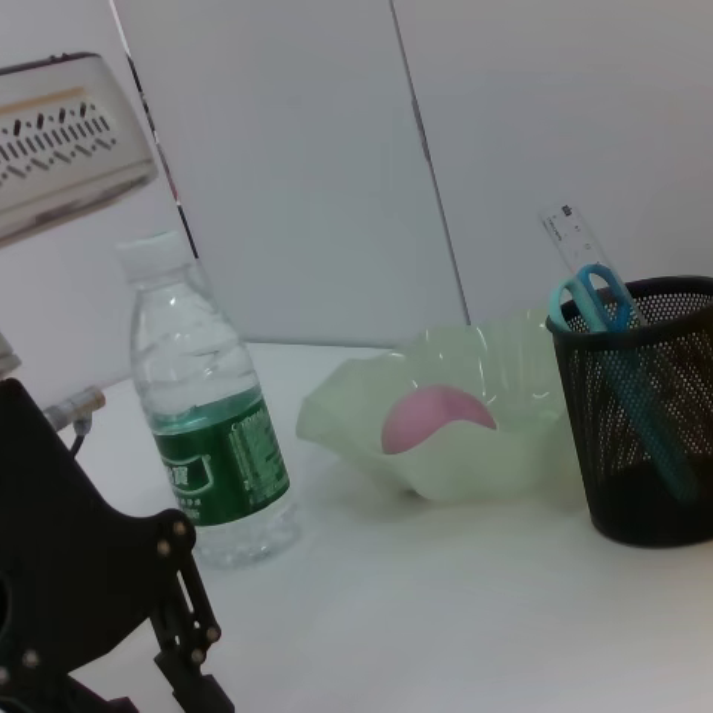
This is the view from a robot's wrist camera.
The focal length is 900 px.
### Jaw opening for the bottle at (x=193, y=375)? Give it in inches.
About 2.3 in across.

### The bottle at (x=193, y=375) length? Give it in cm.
That's around 17.6 cm.

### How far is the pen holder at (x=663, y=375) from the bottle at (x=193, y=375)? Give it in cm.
roughly 23.5 cm

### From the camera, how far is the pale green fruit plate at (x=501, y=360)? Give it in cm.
That's 63.3 cm.

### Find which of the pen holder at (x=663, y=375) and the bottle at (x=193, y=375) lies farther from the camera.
That would be the bottle.

